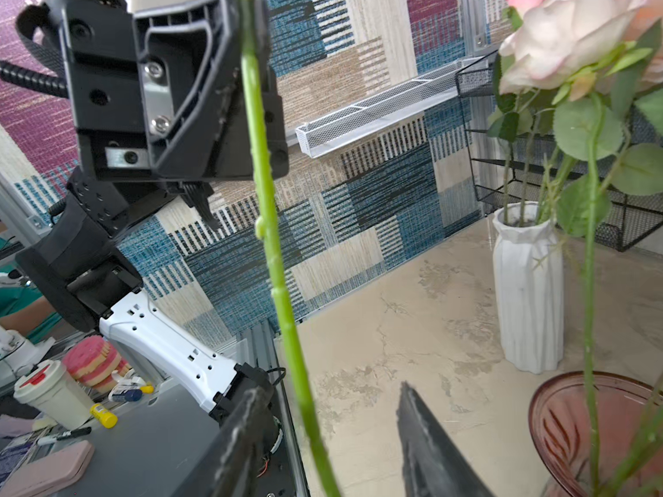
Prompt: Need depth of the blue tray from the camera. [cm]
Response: not visible

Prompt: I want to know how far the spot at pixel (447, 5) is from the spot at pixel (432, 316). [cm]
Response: roughly 66 centimeters

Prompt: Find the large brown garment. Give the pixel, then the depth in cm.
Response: no large brown garment in this image

